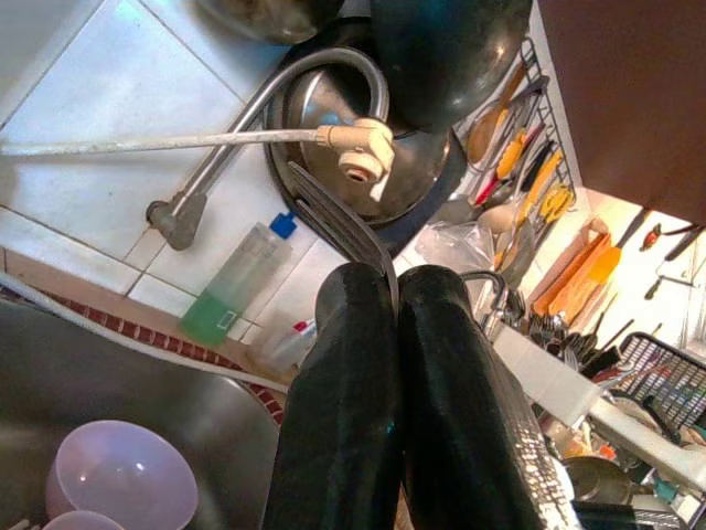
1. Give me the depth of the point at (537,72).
28.1 inches
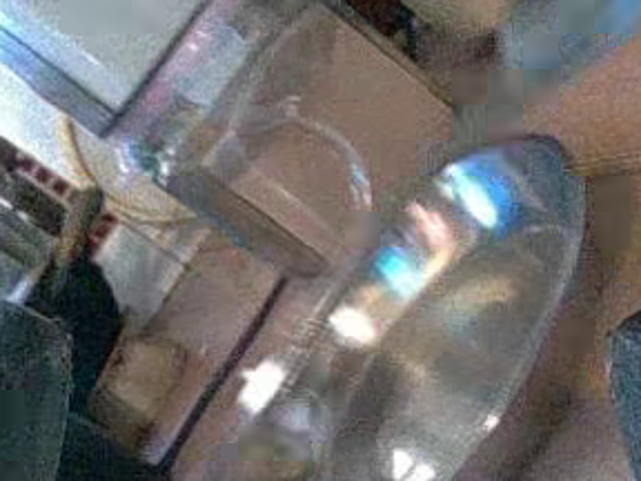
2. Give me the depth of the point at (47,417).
3.6 inches
